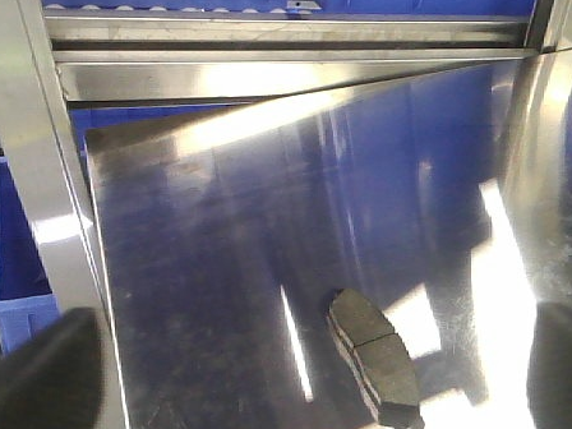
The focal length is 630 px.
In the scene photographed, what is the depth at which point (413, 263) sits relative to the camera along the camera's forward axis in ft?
1.618

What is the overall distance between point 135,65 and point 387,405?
15.83 inches

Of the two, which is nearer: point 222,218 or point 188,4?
point 222,218

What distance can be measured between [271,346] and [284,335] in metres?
0.013

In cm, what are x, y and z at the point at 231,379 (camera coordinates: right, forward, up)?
(-3.5, 41.5, -10.6)

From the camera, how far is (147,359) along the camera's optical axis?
428 millimetres

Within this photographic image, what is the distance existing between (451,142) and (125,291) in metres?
0.347

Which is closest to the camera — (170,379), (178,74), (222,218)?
(170,379)

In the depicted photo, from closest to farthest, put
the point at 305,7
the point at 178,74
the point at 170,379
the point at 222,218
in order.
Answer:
the point at 170,379
the point at 222,218
the point at 178,74
the point at 305,7

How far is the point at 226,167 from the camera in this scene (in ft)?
1.948

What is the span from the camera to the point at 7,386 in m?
0.089

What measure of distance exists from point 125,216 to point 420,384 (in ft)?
0.916

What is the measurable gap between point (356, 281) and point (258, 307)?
77 mm

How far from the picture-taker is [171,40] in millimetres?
660

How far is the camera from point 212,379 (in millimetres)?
415

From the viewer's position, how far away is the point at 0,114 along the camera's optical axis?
0.585 m

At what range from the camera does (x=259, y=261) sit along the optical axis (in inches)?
19.55

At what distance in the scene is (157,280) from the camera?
1.589ft

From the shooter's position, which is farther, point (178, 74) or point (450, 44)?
point (450, 44)

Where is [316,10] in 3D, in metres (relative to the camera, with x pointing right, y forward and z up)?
(0.037, 0.764, 0.249)

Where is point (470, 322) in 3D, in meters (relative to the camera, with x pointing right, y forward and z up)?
(0.131, 0.448, -0.077)

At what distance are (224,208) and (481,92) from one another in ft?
1.133

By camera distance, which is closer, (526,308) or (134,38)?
(526,308)
